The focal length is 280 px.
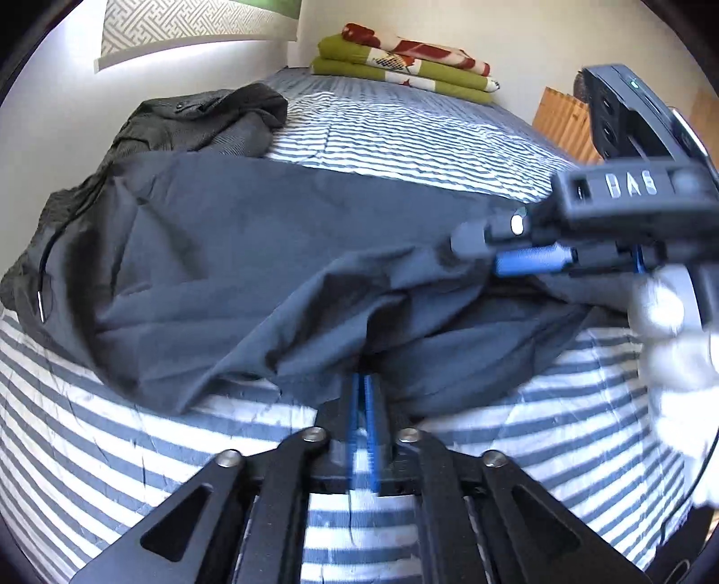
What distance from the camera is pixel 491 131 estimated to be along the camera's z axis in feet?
2.088

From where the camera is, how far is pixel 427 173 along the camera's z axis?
0.363 m

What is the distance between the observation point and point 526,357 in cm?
17.6

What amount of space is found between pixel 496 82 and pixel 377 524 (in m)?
1.660

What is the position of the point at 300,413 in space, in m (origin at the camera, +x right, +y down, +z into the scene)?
(-0.035, 0.066, 0.154)

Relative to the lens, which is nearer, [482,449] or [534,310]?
[482,449]

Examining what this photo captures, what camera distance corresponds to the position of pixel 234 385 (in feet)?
0.517

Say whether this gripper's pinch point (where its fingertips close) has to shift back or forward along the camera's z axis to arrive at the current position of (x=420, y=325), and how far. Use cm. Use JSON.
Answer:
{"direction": "forward", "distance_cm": 3.6}

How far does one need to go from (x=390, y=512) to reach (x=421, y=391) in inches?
3.02

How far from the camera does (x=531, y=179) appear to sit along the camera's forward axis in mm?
453

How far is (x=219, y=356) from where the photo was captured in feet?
0.512

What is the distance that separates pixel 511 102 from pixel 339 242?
1944mm

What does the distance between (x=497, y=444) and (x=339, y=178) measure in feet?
0.890

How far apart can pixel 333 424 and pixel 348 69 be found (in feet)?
4.804

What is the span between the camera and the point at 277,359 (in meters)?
0.147

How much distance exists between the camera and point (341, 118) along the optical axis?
47.9cm

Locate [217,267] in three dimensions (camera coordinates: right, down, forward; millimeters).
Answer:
(-110, -27, 195)

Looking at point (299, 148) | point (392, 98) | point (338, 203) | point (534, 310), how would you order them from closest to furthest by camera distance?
point (534, 310), point (338, 203), point (299, 148), point (392, 98)

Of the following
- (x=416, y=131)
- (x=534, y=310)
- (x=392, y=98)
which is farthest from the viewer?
(x=392, y=98)

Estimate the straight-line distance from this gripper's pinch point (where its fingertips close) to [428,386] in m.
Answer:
0.053

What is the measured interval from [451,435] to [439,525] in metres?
0.122

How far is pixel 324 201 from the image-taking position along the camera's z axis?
0.246m

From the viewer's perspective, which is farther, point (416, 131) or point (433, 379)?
point (416, 131)

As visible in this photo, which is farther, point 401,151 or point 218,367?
point 401,151

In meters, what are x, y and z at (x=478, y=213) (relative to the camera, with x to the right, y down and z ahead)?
(0.128, -0.097, 0.271)

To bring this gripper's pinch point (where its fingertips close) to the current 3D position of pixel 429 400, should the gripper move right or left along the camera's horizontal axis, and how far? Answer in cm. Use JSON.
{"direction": "right", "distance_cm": 4.2}

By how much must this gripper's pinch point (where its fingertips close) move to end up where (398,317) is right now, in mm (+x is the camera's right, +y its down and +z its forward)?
(23, -26, 34)
